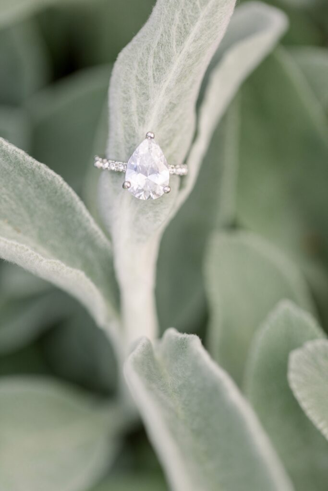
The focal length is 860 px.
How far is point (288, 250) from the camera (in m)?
0.24
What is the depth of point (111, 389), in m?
0.26
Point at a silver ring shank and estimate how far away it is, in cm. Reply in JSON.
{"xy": [123, 166], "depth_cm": 17.6}
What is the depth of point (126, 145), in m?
0.17
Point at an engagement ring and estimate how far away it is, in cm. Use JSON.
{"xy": [144, 170], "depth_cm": 17.0}
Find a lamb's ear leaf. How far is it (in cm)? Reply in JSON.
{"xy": [246, 292], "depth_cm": 21.9}
